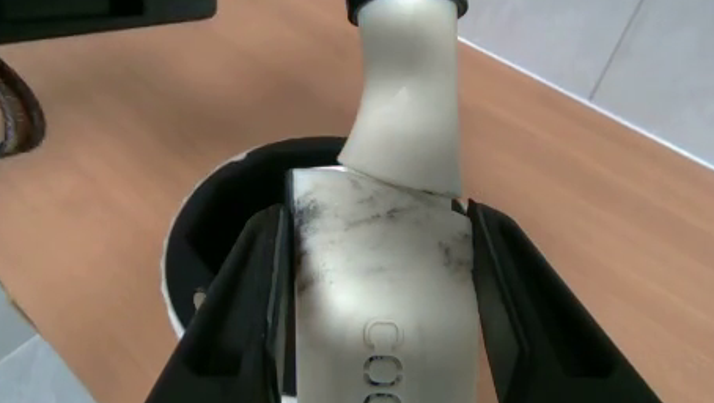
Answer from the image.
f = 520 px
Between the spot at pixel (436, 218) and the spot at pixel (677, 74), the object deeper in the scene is the spot at pixel (677, 74).
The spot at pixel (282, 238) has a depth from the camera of 0.116 meters.
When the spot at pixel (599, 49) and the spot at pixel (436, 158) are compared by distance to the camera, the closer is the spot at pixel (436, 158).
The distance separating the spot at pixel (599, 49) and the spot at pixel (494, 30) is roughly 0.140 meters.
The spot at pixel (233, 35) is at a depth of 0.725 meters.
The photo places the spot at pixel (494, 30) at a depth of 0.694 meters.
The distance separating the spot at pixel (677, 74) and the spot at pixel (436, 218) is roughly 0.572 meters.
